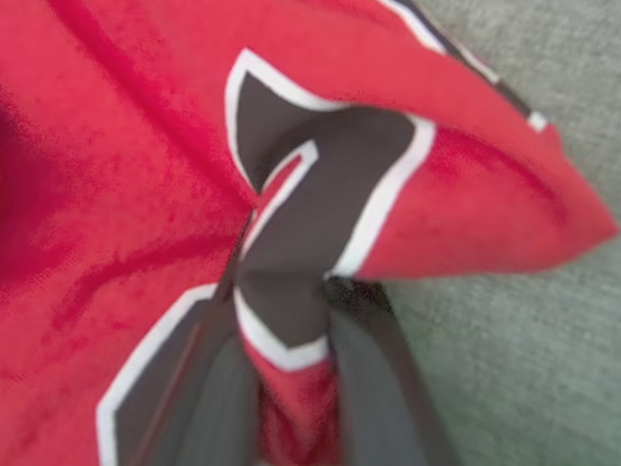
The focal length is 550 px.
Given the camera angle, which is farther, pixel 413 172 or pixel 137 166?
pixel 137 166

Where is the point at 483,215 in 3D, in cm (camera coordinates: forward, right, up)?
(7.4, 2.3, 0.2)

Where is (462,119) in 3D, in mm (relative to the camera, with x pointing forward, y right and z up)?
(71, 20, 15)

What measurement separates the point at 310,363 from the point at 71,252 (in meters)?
0.06

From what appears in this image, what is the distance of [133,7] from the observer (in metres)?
0.10

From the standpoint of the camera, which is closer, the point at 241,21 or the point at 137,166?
the point at 241,21

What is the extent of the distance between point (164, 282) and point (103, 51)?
1.83 inches

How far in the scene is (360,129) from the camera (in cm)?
7.7

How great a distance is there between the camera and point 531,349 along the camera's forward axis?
0.09 metres

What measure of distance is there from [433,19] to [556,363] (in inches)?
2.25

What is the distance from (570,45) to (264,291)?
5.8 centimetres

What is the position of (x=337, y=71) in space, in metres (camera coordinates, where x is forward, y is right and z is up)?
(0.076, 0.004, 0.023)

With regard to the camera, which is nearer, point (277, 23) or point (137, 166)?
point (277, 23)

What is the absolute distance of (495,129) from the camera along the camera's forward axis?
2.78 inches

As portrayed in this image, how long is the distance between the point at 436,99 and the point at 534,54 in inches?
0.91

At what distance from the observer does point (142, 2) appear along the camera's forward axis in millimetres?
94

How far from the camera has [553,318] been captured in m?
0.09

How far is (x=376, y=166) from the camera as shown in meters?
0.07

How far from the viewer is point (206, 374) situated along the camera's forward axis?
6.8 cm

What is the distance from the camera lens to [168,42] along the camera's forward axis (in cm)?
9.4
